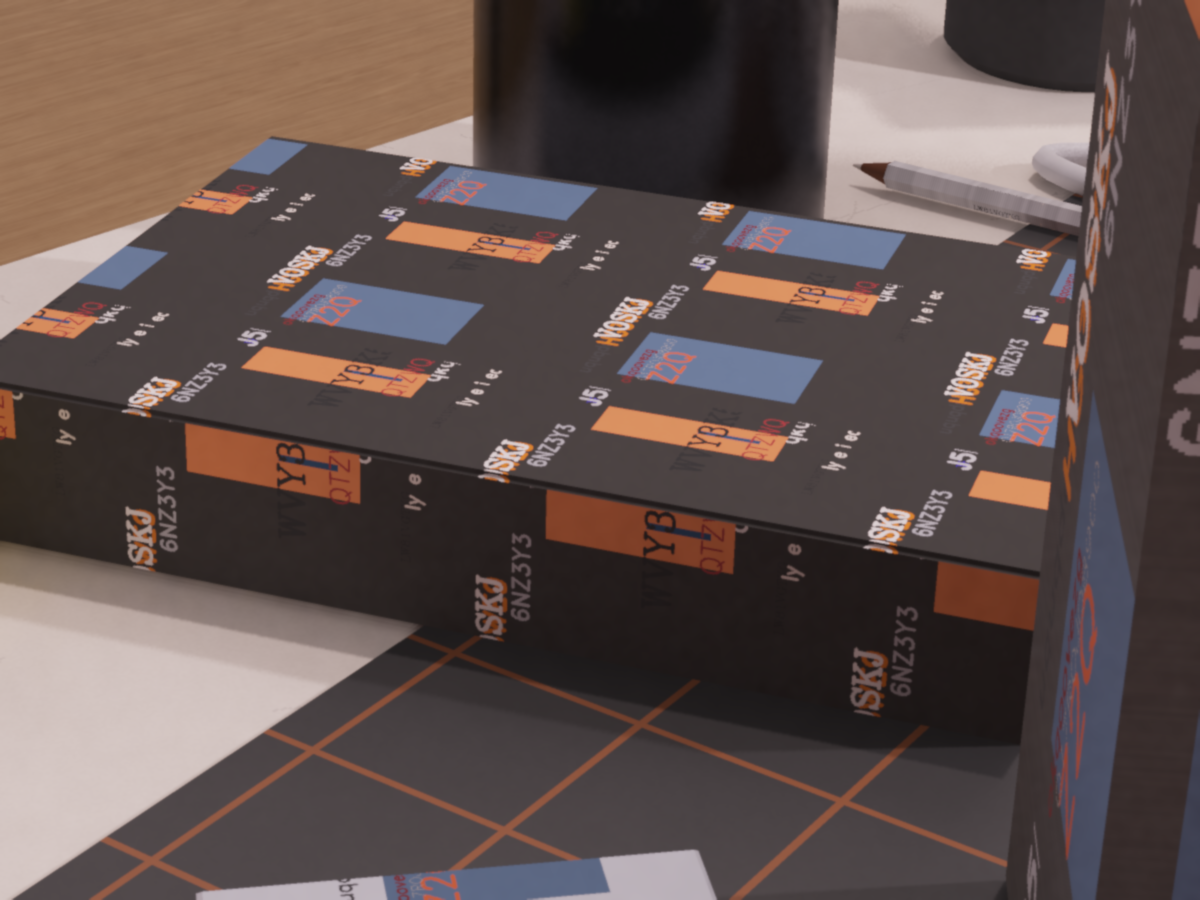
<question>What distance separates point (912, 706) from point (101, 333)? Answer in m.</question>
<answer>0.17</answer>
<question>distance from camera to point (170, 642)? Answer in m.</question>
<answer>0.49</answer>
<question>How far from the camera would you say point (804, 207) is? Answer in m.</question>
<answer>0.65</answer>
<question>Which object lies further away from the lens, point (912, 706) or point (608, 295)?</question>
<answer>point (608, 295)</answer>
